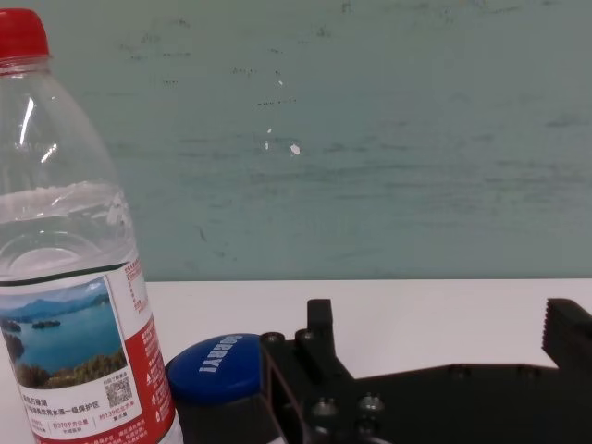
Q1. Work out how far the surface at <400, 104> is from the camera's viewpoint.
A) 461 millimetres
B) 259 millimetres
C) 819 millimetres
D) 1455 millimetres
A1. A

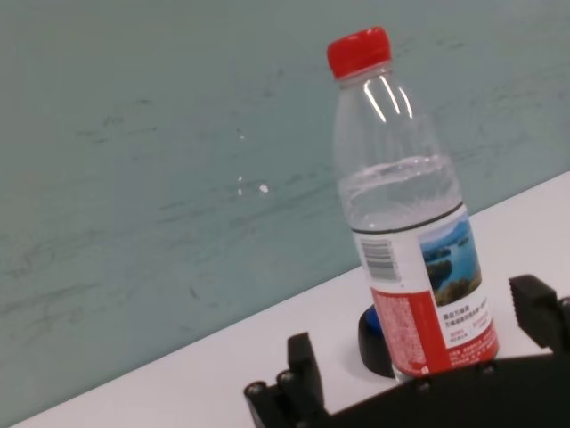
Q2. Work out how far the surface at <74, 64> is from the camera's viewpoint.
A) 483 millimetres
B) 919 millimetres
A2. A

